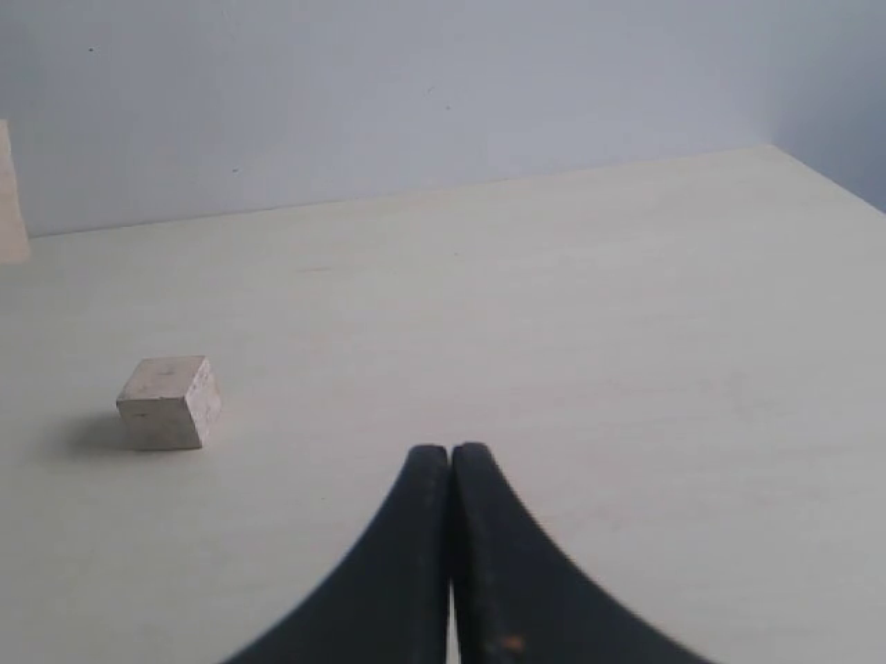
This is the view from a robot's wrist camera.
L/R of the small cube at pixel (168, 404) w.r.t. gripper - Left
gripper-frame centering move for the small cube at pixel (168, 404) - 148mm left and 109mm down
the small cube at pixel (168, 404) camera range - 376mm
